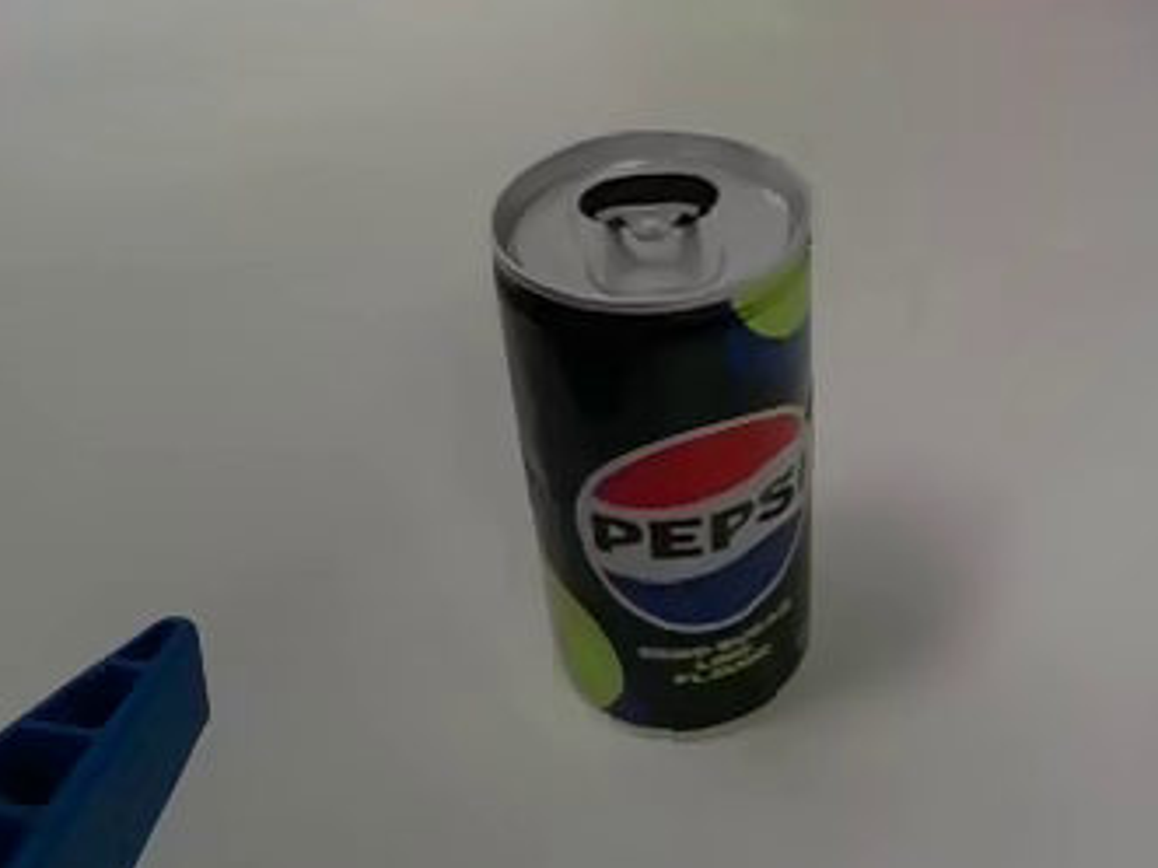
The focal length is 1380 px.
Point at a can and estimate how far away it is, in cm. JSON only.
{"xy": [662, 428], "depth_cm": 21.7}
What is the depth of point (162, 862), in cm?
24.1
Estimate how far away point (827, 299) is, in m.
0.373
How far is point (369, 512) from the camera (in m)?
0.312
